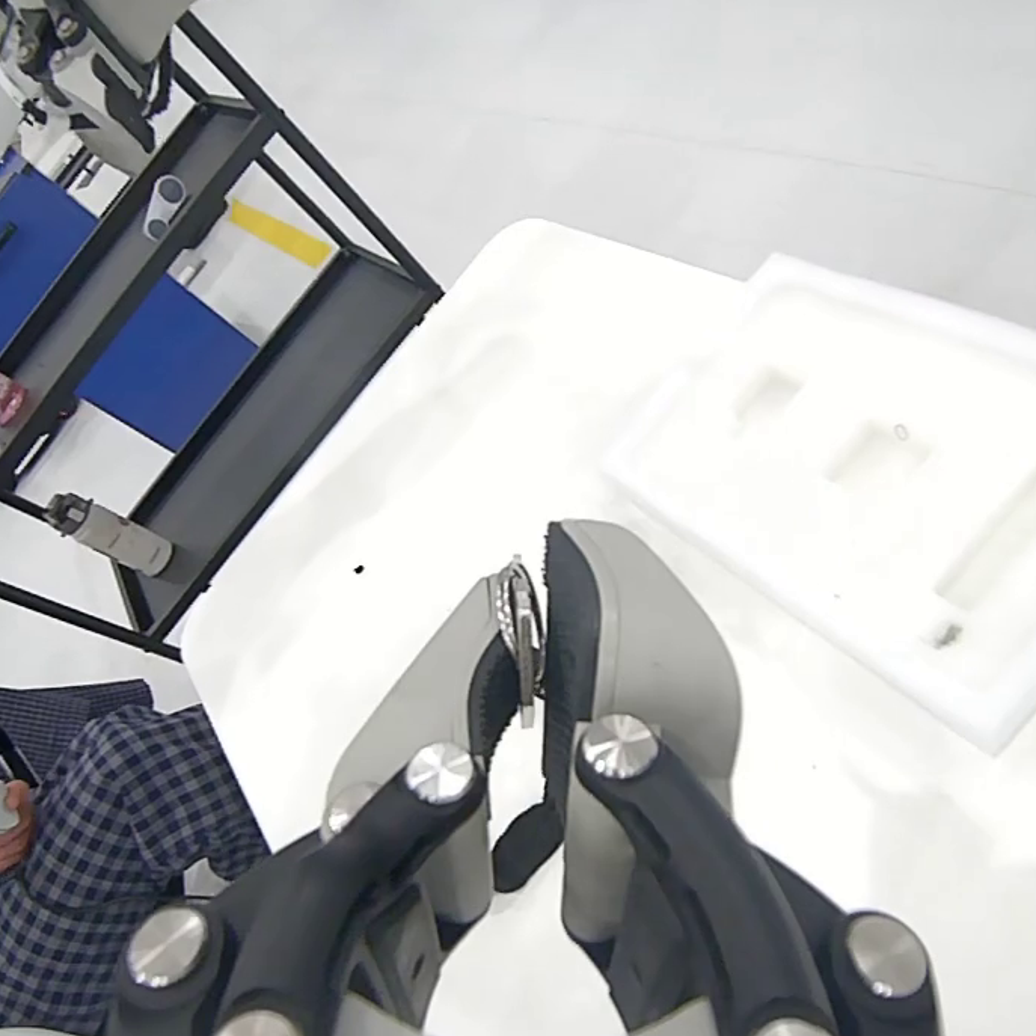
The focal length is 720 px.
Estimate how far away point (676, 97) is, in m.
1.68
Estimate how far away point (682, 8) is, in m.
1.83
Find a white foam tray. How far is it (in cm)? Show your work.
Location: (955, 489)
Endpoints: (805, 622), (1017, 327)
Size in the image = sqrt((1017 - 805)**2 + (622 - 327)**2) = 363 px
Real size ~ 21.0 cm
Depth = focal length * real size / size in the image = 720 * 21.0 / 363 = 41.7 cm
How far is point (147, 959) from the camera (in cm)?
7.1
